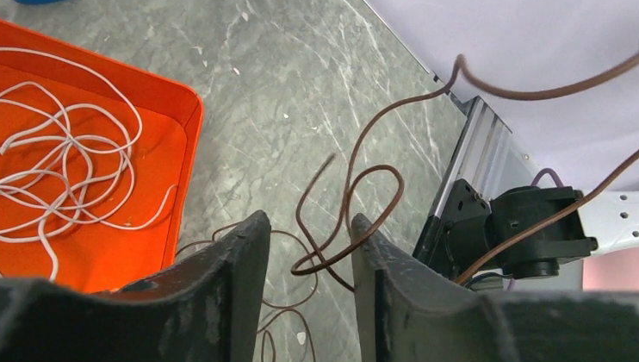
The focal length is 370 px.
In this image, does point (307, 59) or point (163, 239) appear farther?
point (307, 59)

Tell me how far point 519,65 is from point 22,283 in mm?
642

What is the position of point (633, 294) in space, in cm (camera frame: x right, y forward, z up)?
(2.9, 3.4, -1.1)

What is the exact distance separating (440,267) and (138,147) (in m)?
0.338

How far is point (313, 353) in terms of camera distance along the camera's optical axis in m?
0.327

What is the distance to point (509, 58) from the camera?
0.553 metres

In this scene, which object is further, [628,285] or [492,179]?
[628,285]

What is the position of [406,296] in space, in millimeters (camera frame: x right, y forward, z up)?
(16, 69, -21)

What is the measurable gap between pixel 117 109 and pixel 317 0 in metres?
0.300

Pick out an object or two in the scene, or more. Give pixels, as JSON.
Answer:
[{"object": "brown cable", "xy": [349, 184]}]

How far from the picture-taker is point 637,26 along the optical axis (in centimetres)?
45.4

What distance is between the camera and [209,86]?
0.356 metres

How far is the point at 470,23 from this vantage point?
0.544m

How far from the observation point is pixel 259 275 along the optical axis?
12.3 cm

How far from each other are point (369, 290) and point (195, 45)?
13.54 inches

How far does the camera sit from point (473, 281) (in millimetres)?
418

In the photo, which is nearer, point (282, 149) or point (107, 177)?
point (107, 177)

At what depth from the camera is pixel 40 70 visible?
0.269 metres
